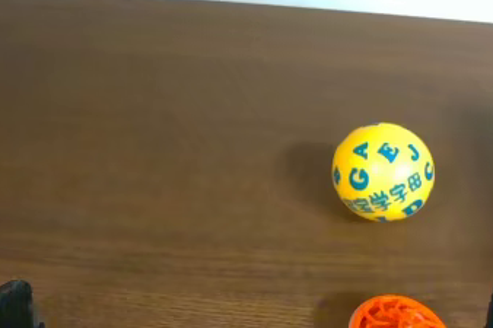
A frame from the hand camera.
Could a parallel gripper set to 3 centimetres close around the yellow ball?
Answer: No
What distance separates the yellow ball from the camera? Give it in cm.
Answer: 28.5 centimetres
